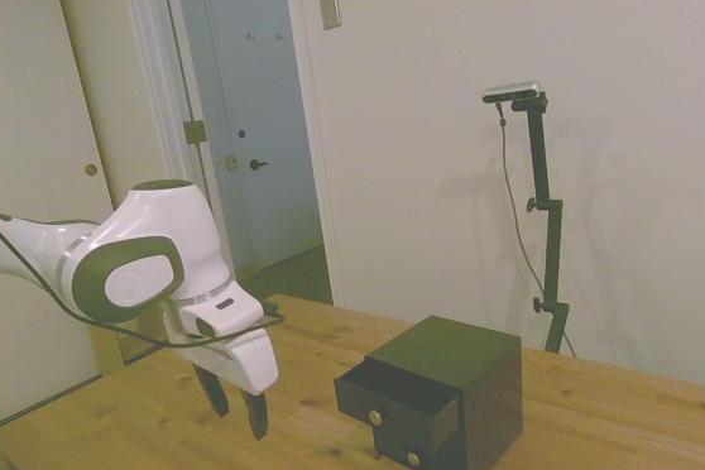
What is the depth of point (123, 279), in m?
0.485
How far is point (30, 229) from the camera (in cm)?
53.8
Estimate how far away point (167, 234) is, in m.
0.525
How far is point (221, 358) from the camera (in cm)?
59.4
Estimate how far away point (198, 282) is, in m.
0.562
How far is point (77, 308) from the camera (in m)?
0.485
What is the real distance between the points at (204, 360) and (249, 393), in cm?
8.0
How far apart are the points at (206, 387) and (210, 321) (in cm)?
18.3
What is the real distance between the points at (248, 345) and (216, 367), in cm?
8.7
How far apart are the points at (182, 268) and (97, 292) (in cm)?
8.6
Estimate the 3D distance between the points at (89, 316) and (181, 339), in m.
0.184
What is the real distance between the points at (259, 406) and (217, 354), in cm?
8.8
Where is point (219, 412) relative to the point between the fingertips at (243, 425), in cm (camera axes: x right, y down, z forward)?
-3.7, -1.1, 1.7
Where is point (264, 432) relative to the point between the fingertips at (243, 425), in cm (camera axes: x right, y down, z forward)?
3.5, -0.3, -3.3
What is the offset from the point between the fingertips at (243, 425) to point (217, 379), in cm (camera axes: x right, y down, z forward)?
-3.7, -5.9, 1.0
